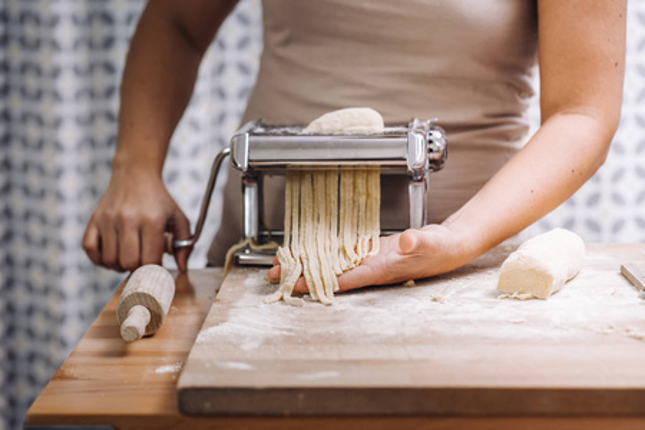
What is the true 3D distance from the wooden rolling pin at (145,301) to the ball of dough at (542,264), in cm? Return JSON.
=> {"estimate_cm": 36}
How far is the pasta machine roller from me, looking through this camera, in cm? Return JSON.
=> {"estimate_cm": 110}
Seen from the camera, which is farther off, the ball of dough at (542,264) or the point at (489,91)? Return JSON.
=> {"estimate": "point at (489,91)"}
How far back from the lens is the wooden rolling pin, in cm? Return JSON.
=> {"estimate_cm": 102}
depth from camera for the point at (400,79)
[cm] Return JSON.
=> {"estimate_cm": 127}
